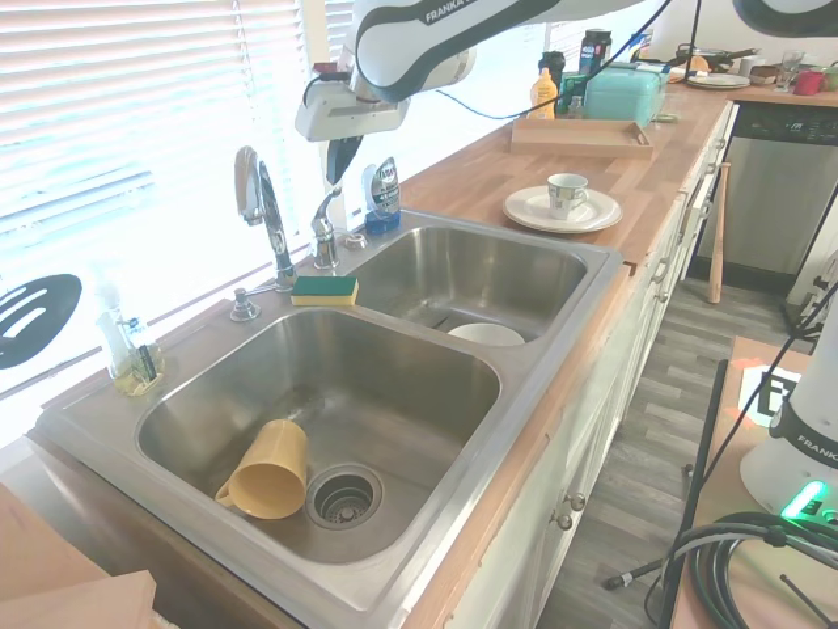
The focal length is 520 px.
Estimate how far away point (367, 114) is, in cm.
78.4
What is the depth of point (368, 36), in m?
0.579
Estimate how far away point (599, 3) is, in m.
0.521
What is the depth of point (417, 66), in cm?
57.5
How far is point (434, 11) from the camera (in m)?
0.542
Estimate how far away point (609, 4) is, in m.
0.525
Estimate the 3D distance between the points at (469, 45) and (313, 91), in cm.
24.5
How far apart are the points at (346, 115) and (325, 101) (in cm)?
5.4
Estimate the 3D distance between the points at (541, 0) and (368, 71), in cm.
20.1
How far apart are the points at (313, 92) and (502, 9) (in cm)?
28.9
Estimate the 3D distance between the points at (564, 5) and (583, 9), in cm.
2.5
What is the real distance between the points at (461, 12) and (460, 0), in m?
0.011
